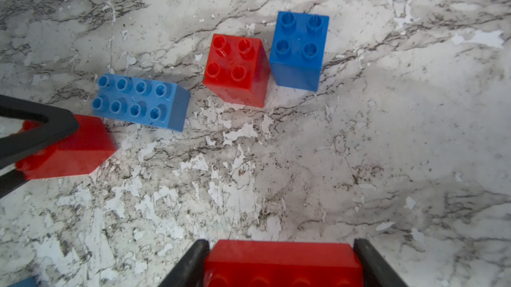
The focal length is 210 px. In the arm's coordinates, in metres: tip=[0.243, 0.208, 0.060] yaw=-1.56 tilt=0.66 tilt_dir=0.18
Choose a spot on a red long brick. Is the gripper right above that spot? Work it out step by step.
Red long brick: at (283, 276)
Going straight down, the gripper lands at: (277, 254)
Offset right in the image ~ 0.006 m
Offset up in the image ~ 0.004 m
Image right, in the arm's axes = (cos(yaw), sin(yaw)) = (cos(-1.56), sin(-1.56)) = (0.011, -1.000)
Image up, in the arm's axes = (-sin(yaw), cos(yaw)) = (1.000, 0.011)
Move = offset right * image right + offset up * image up = 0.006 * (0.011, -1.000) + 0.004 * (1.000, 0.011) = (0.004, -0.006) m
New position = tip + move = (0.243, 0.208) + (0.004, -0.006) = (0.247, 0.202) m
Length of the move = sqrt(0.004**2 + (-0.006)**2) = 0.007 m
Lined up (within 0.02 m)? 0.007 < 0.02, so yes
